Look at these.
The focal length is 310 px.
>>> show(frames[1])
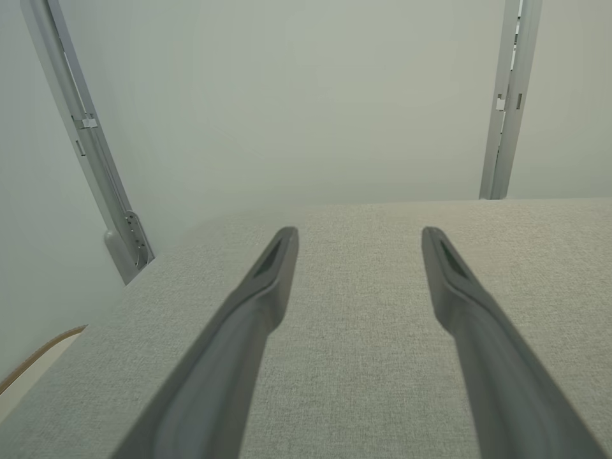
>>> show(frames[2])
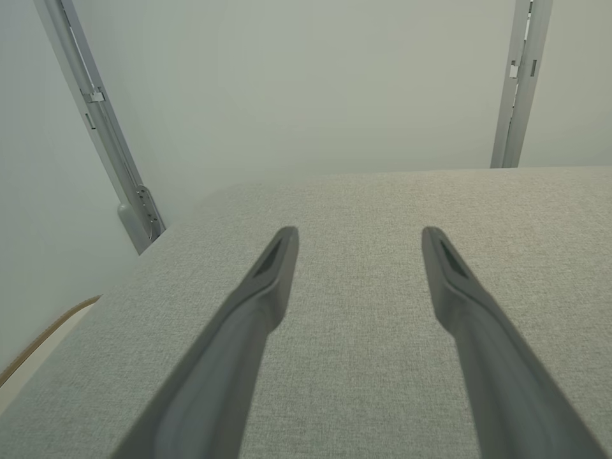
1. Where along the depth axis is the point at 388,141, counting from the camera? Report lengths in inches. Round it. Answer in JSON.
{"value_in": 30}
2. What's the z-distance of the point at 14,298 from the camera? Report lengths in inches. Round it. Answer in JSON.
{"value_in": 23}
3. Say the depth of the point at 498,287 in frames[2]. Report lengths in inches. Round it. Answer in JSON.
{"value_in": 10}
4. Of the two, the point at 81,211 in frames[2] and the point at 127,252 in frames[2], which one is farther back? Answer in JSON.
{"value": "point at 127,252 in frames[2]"}
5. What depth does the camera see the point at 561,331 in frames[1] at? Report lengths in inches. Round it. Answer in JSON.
{"value_in": 9}
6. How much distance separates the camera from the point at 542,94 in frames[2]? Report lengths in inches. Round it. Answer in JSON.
{"value_in": 25}
